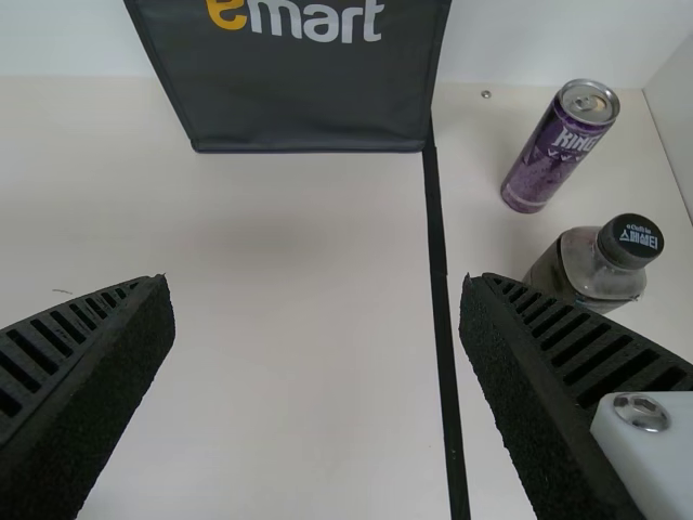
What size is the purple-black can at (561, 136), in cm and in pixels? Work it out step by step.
Physical span ≈ 15.3 cm
Endpoints: (507, 201), (604, 85)
Apparent span = √((604 − 507)² + (201 − 85)²) = 151 px
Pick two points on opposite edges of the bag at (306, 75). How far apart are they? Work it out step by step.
Physical span ≈ 28.3 cm
Endpoints: (158, 75), (434, 75)
Apparent span = 434 − 158 = 276 px
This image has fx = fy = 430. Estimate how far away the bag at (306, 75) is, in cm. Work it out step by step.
Depth = focal length × physical span ÷ apparent span = 430 × 28.3 ÷ 276 = 44.1 cm
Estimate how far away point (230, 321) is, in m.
0.45
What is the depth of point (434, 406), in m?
0.41
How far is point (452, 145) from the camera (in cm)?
54.6
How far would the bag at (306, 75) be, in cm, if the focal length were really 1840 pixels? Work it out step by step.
Depth = focal length × physical span ÷ apparent span = 1840 × 28.3 ÷ 276 = 188.7 cm
